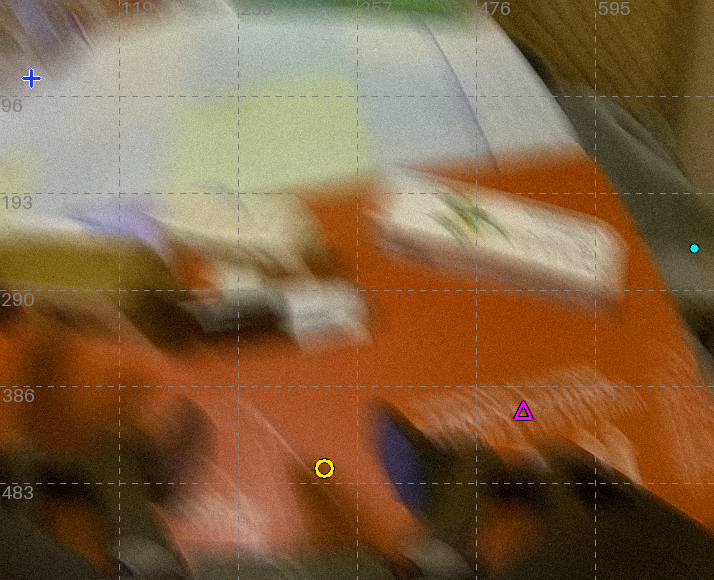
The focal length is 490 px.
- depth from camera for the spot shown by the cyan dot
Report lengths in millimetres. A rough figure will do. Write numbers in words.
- Five hundred sixty-six millimetres
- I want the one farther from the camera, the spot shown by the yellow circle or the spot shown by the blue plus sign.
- The spot shown by the blue plus sign
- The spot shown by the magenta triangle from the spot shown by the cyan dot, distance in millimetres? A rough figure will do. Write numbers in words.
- Five hundred thirty-seven millimetres
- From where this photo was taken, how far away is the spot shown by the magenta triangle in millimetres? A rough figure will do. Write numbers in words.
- Two hundred seventeen millimetres
